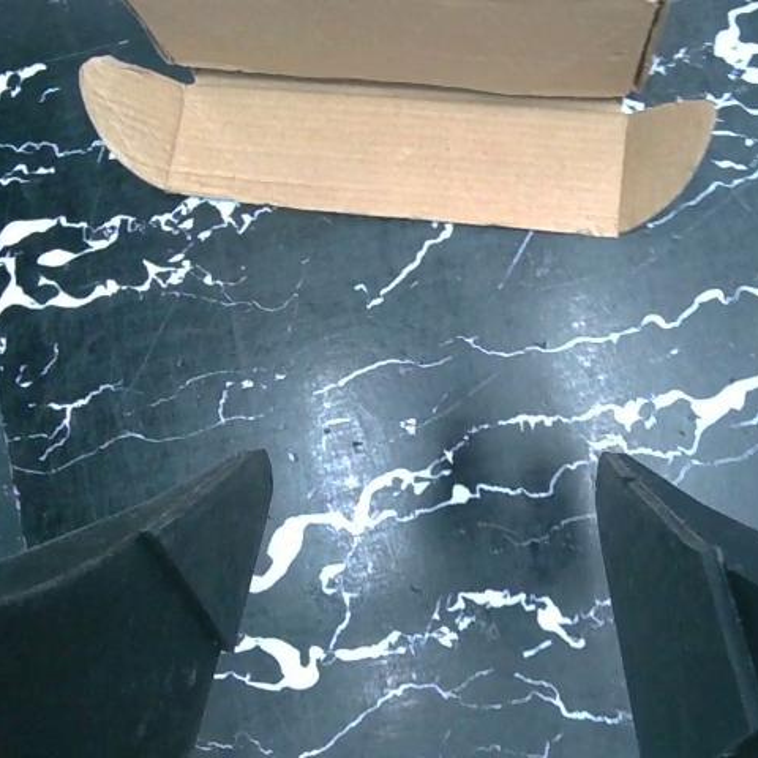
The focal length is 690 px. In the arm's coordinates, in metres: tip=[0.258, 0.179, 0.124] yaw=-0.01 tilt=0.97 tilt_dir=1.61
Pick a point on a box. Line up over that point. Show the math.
Box: pixel (400, 109)
Going straight down, the gripper lands at: (461, 460)
Gap right in the picture ≈ -0.023 m
Gap up in the picture ≈ 0.137 m
Picture right, in the arm's axes = (cos(yaw), sin(yaw)) = (cos(-0.01), sin(-0.01)) = (1.000, -0.010)
Picture up, in the arm's axes = (-sin(yaw), cos(yaw)) = (0.010, 1.000)
Move = gap right · picture right + gap up · picture up = -0.023 · (1.000, -0.010) + 0.137 · (0.010, 1.000) = (-0.022, 0.137) m
Goal = tip + move = (0.258, 0.179) + (-0.022, 0.137) = (0.236, 0.316) m
Length of the move = √((-0.022)² + 0.137²) = 0.139 m
Already lined up (within 0.02 m)? 0.139 ≥ 0.02, so no
